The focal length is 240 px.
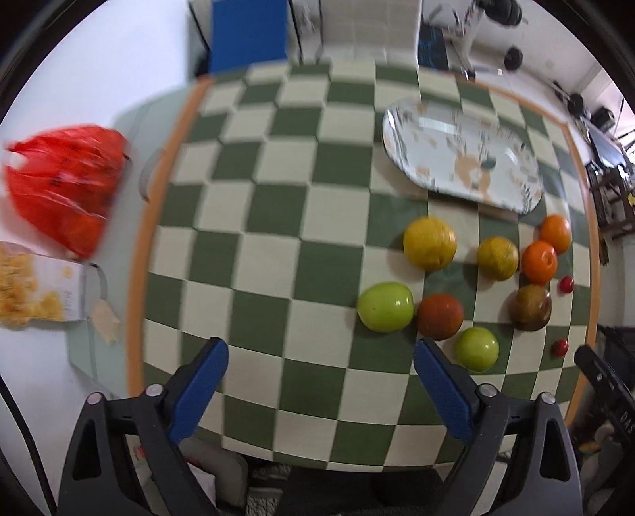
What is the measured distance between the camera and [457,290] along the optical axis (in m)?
0.263

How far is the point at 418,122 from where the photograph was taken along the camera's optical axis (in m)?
0.280

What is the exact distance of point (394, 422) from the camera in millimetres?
250

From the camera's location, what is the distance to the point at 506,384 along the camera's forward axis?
0.237m

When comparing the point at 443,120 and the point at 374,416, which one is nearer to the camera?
the point at 374,416

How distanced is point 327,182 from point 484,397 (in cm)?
28.4

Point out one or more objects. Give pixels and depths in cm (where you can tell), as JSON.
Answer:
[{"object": "oval floral plate", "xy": [464, 155], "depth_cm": 27.4}, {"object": "green-and-cream checked tablecloth", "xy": [258, 206], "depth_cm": 30.0}, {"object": "red plastic bag", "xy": [64, 191]}]

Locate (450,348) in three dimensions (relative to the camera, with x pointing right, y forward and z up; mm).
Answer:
(160, 255, -96)

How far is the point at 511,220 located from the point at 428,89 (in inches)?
10.09

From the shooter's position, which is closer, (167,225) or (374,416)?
(374,416)

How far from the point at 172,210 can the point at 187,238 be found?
2.34 inches

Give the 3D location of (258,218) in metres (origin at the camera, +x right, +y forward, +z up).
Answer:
(-0.077, 0.298, 0.066)

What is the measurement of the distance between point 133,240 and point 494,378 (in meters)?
0.589

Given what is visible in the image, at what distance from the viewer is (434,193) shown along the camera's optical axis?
27.9cm

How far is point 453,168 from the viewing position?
0.896ft

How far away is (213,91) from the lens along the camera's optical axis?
34.3 cm

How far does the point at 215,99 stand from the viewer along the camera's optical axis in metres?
0.339
